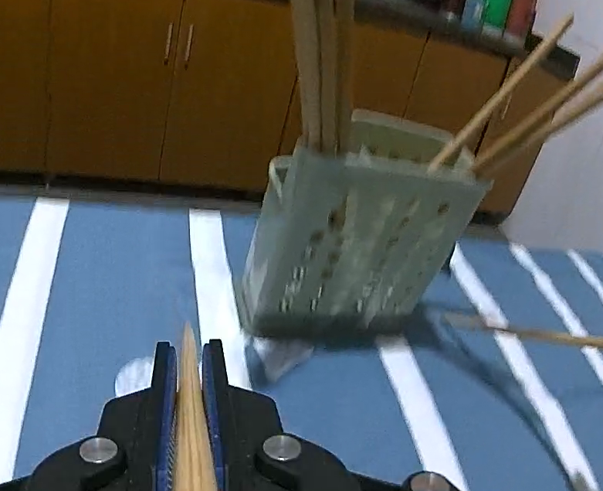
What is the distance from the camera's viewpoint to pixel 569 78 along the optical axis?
171.0cm

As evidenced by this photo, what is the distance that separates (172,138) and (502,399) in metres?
1.32

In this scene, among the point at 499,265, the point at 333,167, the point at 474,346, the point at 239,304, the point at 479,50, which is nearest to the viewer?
the point at 333,167

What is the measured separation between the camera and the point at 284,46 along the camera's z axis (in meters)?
1.36

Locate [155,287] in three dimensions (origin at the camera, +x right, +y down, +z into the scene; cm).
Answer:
(-10.3, 3.0, 32.8)

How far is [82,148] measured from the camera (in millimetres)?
1370

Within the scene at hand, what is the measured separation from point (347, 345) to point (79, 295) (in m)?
0.19

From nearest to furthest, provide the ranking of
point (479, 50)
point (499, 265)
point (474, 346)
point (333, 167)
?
point (333, 167) → point (474, 346) → point (499, 265) → point (479, 50)

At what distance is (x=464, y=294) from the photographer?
1.467ft

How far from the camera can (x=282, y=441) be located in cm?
7.8

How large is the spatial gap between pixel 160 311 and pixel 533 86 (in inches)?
73.08

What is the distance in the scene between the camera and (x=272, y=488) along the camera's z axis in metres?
0.07

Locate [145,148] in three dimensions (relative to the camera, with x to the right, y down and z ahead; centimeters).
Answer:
(-49.0, -31.3, 143.8)

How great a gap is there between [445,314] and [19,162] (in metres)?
1.42

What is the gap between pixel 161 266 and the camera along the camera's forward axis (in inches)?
13.65

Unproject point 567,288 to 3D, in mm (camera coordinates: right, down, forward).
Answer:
(338, 53, 530)

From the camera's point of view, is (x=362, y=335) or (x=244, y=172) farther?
(x=244, y=172)

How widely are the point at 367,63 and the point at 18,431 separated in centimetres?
148.2

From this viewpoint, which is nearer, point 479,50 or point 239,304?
point 239,304

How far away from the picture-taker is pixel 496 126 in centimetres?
175.1

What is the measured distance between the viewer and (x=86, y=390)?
243mm

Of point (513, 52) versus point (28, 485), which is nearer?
point (28, 485)

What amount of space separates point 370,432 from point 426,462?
0.143ft
